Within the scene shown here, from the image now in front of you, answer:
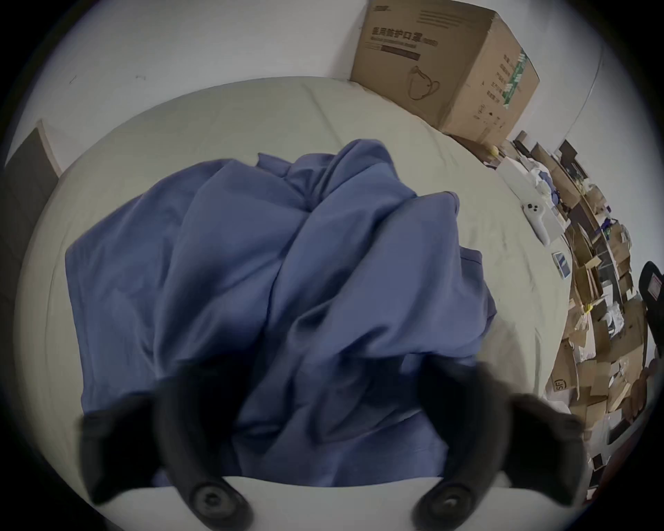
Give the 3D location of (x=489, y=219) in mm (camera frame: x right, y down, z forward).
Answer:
(265, -79, 257)

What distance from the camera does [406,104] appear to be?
1.651 ft

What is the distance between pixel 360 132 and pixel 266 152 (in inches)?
7.05

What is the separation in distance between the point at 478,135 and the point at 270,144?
76.6 cm

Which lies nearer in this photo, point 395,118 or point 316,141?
point 316,141

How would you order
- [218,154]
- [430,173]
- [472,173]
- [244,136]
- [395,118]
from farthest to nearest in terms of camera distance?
1. [395,118]
2. [472,173]
3. [430,173]
4. [244,136]
5. [218,154]

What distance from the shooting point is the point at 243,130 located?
0.25 metres

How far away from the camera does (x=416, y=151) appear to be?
0.31 meters

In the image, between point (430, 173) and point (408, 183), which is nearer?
point (408, 183)

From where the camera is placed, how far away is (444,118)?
16.37 inches

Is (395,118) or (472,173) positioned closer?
(472,173)

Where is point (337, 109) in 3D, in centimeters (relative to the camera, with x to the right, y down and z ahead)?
(1.1, -35.6, 35.2)

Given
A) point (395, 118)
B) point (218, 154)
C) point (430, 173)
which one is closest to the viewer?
point (218, 154)

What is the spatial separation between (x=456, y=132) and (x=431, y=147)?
0.29 metres

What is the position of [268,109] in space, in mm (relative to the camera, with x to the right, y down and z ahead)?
(-133, -327, 308)

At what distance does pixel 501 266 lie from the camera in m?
0.21

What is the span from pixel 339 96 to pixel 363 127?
0.831 feet

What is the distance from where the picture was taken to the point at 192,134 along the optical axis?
23.7 cm

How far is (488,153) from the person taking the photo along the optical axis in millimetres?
502

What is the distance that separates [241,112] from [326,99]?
0.753ft

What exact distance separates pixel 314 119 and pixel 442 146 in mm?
310

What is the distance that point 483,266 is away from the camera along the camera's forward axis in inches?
7.89

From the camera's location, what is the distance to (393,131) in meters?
0.34
